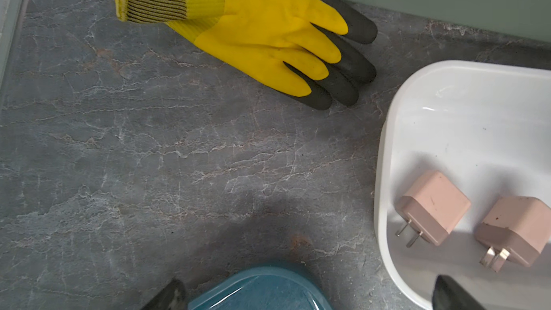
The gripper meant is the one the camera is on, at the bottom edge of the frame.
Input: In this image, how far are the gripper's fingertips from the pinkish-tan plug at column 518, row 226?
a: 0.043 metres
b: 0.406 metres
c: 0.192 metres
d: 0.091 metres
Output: c
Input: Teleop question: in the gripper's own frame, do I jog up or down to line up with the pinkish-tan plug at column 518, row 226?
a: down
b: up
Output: a
